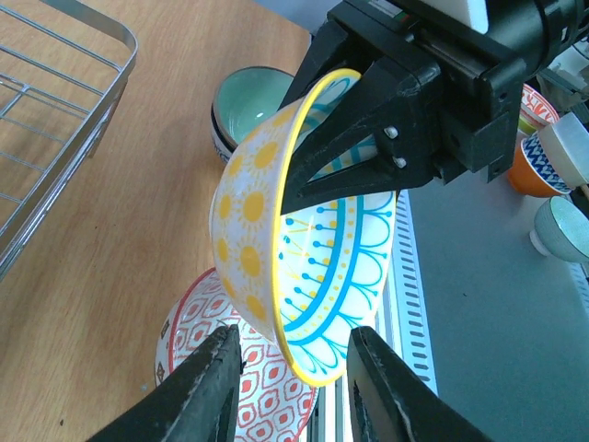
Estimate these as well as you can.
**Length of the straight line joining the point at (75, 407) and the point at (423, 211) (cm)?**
43.6 cm

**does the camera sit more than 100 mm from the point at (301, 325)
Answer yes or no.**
Yes

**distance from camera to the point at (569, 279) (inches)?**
23.0 in

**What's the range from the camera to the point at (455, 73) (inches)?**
5.0 in

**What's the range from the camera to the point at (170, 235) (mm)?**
318 mm

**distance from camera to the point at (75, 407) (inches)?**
9.1 in

